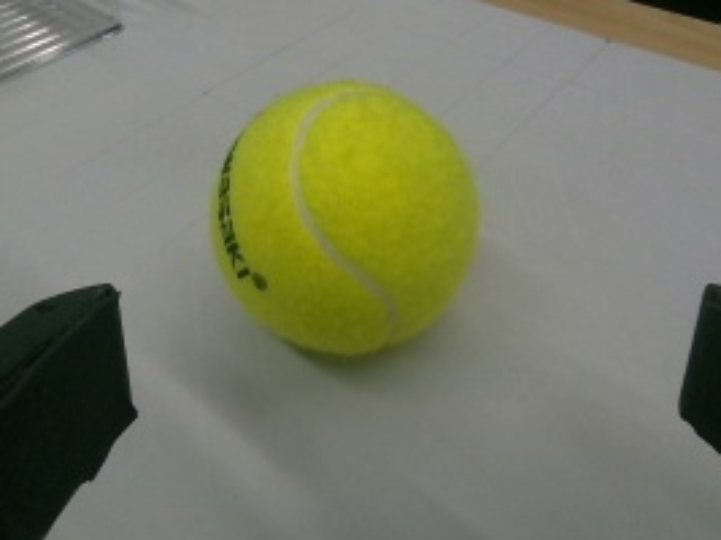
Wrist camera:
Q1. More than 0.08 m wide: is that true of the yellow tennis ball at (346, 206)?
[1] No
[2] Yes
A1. [1]

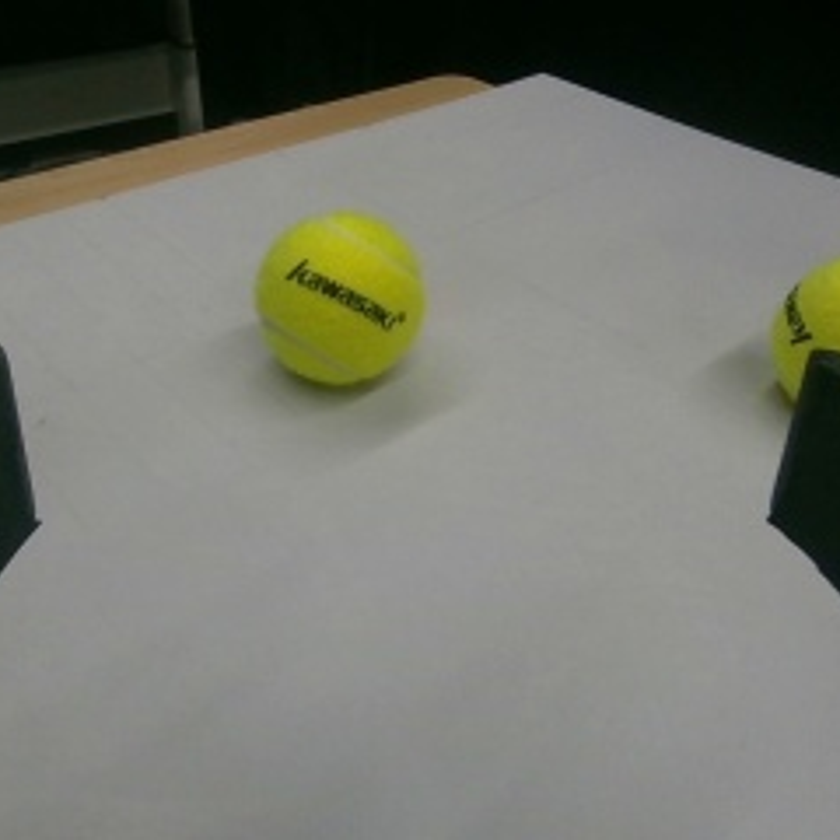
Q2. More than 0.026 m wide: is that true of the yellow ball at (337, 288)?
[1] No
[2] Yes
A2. [2]

